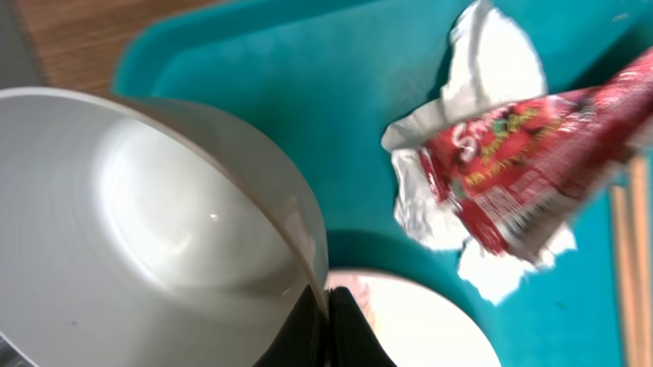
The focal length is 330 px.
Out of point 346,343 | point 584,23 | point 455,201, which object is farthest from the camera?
point 584,23

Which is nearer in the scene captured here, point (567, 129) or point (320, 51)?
point (567, 129)

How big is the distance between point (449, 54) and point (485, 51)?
2.2 cm

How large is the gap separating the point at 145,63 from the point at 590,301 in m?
0.29

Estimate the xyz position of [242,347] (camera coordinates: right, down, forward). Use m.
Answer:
(-0.033, 0.063, 0.127)

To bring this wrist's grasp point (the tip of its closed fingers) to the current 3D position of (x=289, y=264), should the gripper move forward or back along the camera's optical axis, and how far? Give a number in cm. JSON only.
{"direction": "forward", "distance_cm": 3.4}

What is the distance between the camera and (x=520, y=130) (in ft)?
0.50

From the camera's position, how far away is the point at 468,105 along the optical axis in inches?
6.23

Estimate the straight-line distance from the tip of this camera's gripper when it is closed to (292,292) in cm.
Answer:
3.6

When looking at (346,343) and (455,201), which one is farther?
(455,201)

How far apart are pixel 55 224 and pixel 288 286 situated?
8.4 centimetres

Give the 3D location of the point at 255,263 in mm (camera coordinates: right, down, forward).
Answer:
(-29, 32, 135)

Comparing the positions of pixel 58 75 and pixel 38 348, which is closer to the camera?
pixel 38 348

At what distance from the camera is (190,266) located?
0.14m

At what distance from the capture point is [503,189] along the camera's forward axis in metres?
0.15

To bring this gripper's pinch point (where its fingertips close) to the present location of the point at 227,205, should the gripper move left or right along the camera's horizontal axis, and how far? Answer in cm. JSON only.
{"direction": "left", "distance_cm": 3.9}

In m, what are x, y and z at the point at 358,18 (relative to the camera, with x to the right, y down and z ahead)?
(0.016, -0.086, 0.172)

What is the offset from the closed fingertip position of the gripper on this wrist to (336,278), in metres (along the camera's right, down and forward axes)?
(0.006, 0.021, 0.096)

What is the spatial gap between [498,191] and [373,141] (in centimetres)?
7.0

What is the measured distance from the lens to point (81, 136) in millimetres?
105

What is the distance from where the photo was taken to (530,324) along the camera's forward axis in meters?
0.21

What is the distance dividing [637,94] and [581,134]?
26 millimetres

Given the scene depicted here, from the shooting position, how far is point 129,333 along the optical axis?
0.12 meters

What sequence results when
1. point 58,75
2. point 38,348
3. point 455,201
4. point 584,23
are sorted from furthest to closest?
point 58,75, point 584,23, point 455,201, point 38,348

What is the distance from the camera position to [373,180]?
0.19m

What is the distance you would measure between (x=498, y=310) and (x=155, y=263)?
0.20 meters

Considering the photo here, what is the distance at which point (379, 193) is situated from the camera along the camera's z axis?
7.72 inches
